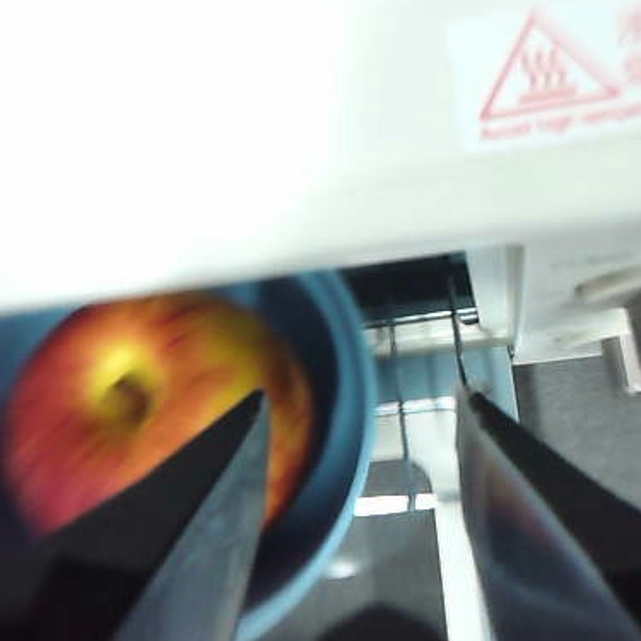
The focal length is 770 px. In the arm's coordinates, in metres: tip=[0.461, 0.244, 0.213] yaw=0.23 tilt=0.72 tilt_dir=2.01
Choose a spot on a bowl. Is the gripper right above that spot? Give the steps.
Bowl: at (341, 385)
Where the gripper would land: (439, 469)
Offset right in the picture ≈ -0.020 m
Offset up in the picture ≈ 0.016 m
Picture right, in the arm's axes = (cos(yaw), sin(yaw)) = (cos(0.23), sin(0.23)) = (0.974, 0.228)
Picture up, in the arm's axes = (-sin(yaw), cos(yaw)) = (-0.228, 0.974)
Move = offset right · picture right + offset up · picture up = -0.020 · (0.974, 0.228) + 0.016 · (-0.228, 0.974) = (-0.023, 0.011) m
New position = tip + move = (0.461, 0.244) + (-0.023, 0.011) = (0.438, 0.255) m
Length of the move = √((-0.023)² + 0.011²) = 0.025 m
Lined up (within 0.02 m)? 0.025 ≥ 0.02, so no
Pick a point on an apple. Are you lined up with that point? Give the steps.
Apple: at (135, 400)
Where the gripper would land: (439, 469)
Offset right in the picture ≈ -0.064 m
Offset up in the picture ≈ 0.009 m
Picture right, in the arm's axes = (cos(yaw), sin(yaw)) = (cos(0.23), sin(0.23)) = (0.974, 0.228)
Picture up, in the arm's axes = (-sin(yaw), cos(yaw)) = (-0.228, 0.974)
Move = offset right · picture right + offset up · picture up = -0.064 · (0.974, 0.228) + 0.009 · (-0.228, 0.974) = (-0.064, -0.006) m
New position = tip + move = (0.461, 0.244) + (-0.064, -0.006) = (0.397, 0.238) m
Length of the move = √((-0.064)² + (-0.006)²) = 0.064 m
Lined up (within 0.02 m)? 0.064 ≥ 0.02, so no
